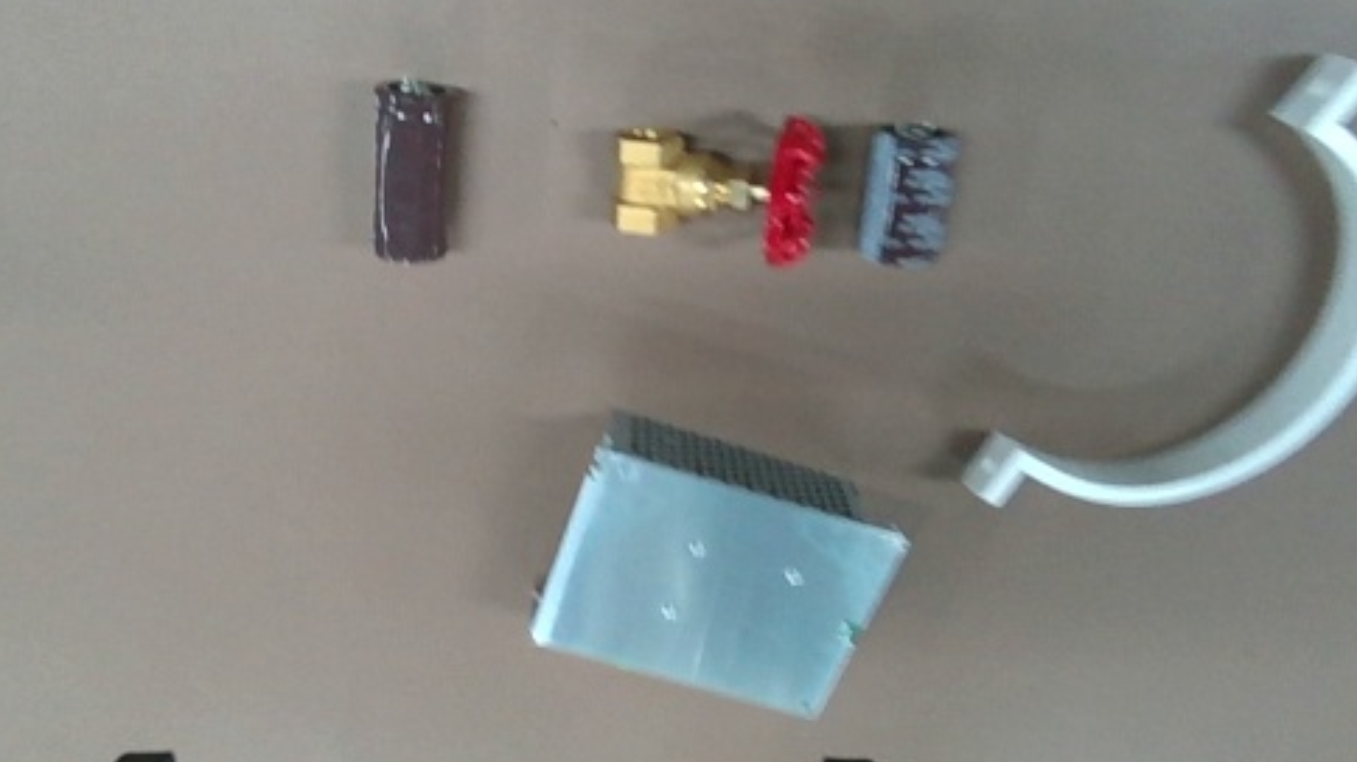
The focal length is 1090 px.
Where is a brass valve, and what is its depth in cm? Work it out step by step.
Location: (674, 183)
Opposite edges: (621, 182), (755, 182)
Span in the image = 755 − 621 = 134 px
Physical span ≈ 4.8 cm
Distance from the camera = focal length × physical span / span in the image = 1090 × 4.8 / 134 = 39.0 cm
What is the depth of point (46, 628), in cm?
51.5
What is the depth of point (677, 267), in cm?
42.7
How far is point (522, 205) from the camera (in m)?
0.419
